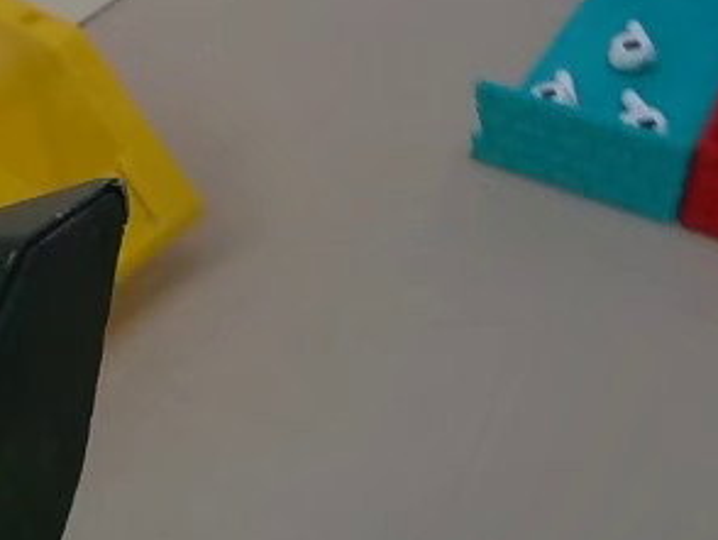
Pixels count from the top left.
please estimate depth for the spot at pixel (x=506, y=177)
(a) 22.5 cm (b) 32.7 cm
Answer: b
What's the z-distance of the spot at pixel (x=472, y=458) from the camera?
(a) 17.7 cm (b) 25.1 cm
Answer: b
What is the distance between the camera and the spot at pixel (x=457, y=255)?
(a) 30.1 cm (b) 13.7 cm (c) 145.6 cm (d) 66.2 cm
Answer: a
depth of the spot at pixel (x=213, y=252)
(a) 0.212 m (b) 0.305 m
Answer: b
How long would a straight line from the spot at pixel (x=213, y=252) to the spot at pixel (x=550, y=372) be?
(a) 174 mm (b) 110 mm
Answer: b
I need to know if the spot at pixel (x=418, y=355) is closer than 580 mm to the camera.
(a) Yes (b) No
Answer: a
